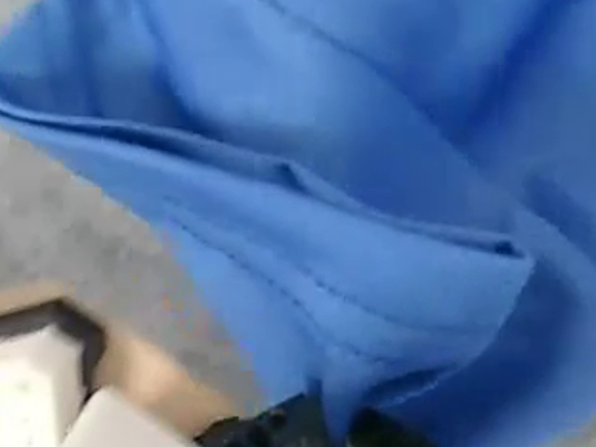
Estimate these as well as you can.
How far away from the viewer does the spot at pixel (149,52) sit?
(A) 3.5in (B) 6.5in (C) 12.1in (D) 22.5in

B

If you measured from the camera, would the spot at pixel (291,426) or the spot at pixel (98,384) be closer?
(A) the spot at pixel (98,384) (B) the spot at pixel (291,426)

B

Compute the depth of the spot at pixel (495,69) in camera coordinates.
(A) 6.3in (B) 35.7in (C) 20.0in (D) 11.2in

A

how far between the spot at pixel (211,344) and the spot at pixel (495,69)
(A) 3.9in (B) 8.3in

A

